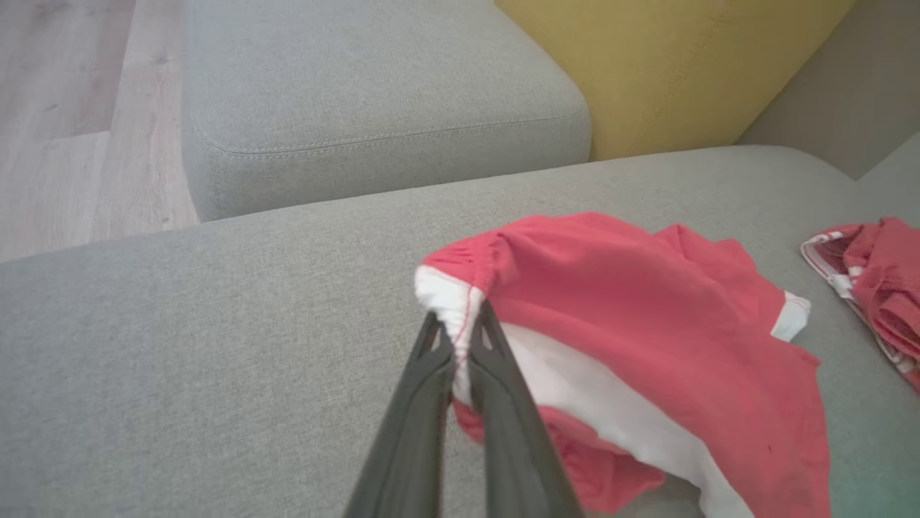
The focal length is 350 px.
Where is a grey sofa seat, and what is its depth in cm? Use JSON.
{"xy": [356, 98], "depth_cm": 41.0}
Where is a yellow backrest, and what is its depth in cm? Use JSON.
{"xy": [678, 65], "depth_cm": 46.9}
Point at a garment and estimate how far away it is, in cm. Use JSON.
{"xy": [640, 314], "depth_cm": 13.3}
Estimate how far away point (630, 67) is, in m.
0.514
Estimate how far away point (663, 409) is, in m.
0.133
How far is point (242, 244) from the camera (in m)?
0.255
